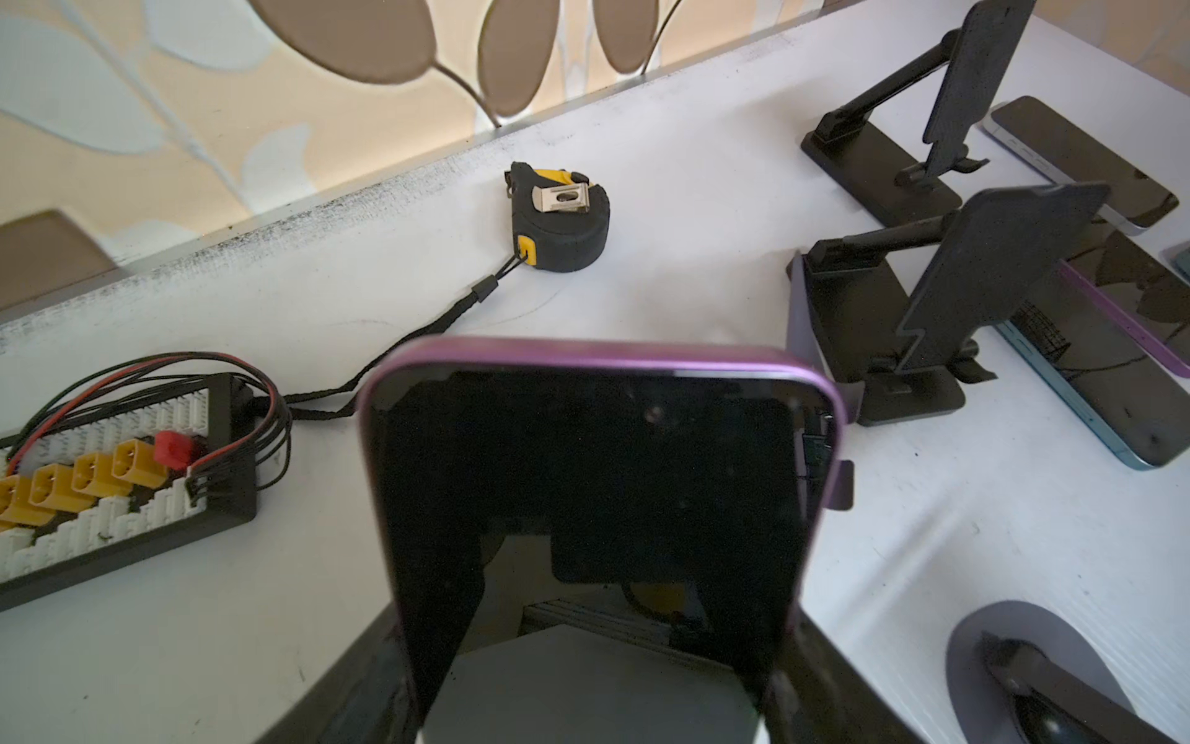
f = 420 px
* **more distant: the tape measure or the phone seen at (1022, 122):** phone
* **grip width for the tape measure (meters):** 0.06
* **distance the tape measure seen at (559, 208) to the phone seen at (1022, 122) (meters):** 0.44
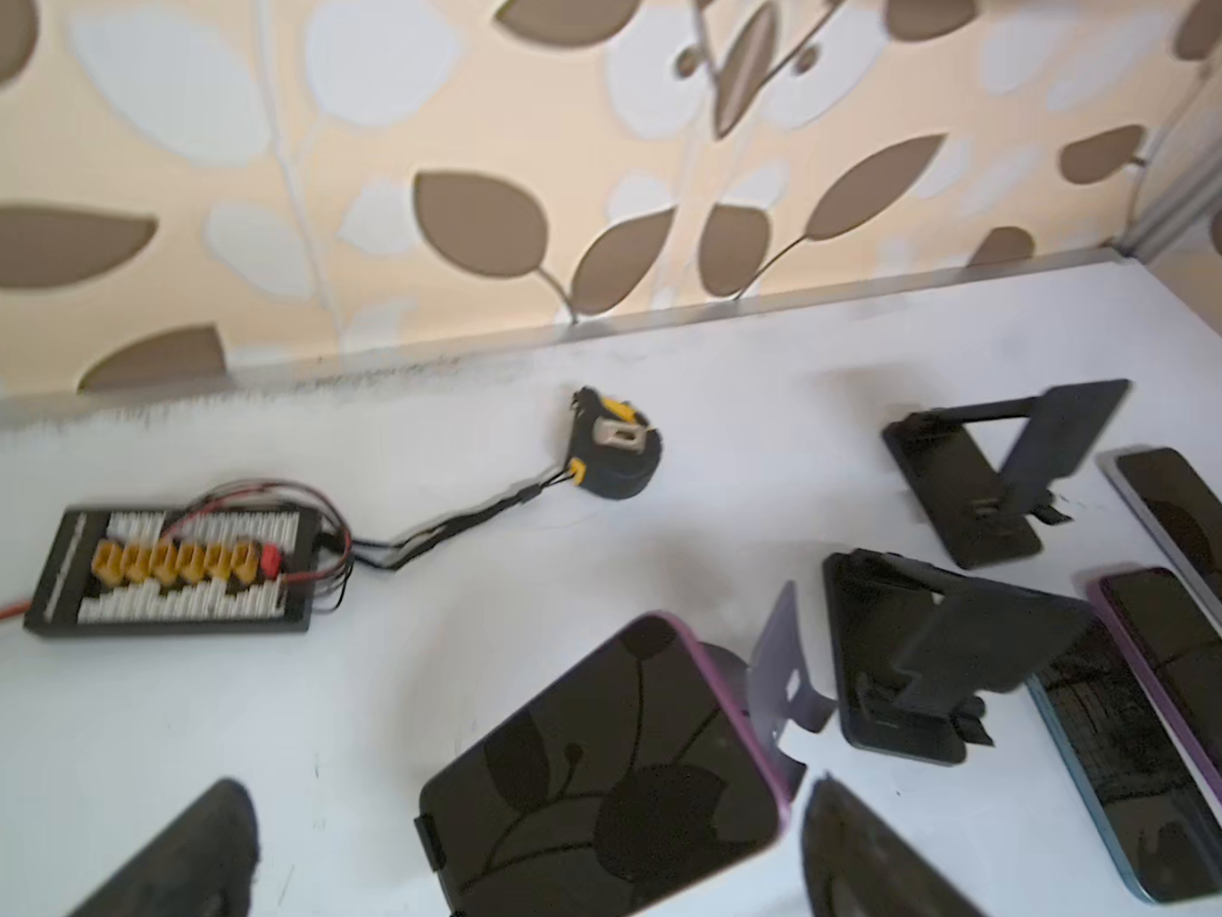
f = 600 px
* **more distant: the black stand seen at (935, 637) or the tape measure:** tape measure
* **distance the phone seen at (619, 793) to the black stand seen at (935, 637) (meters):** 0.20
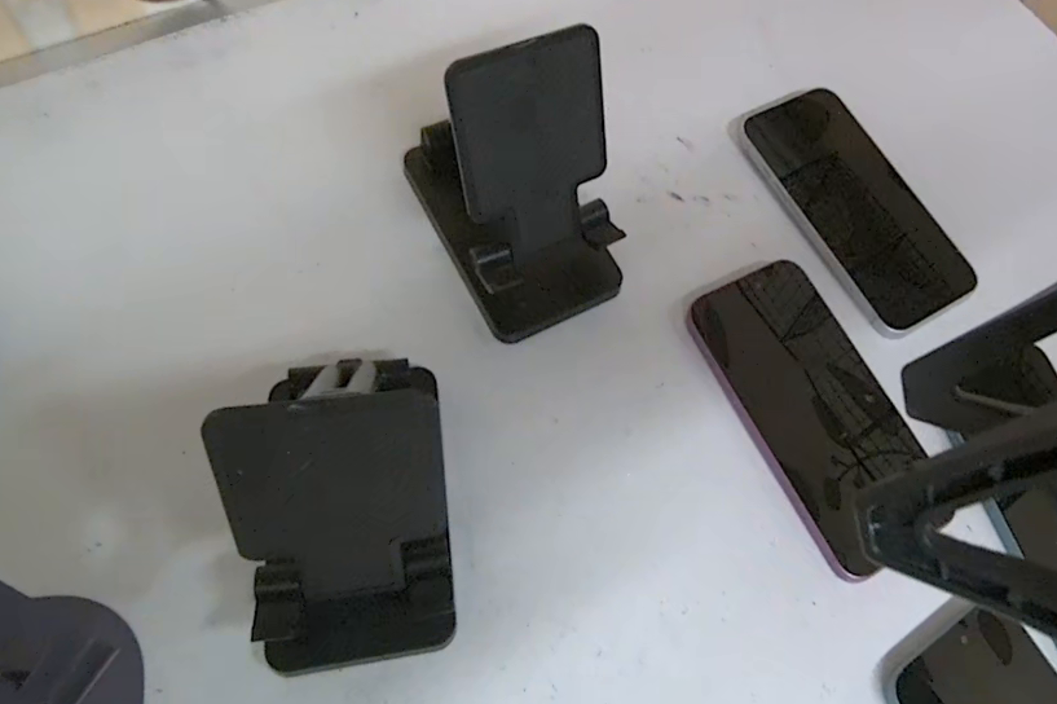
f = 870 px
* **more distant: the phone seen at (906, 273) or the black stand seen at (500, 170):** phone
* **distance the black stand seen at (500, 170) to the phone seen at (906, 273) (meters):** 0.22
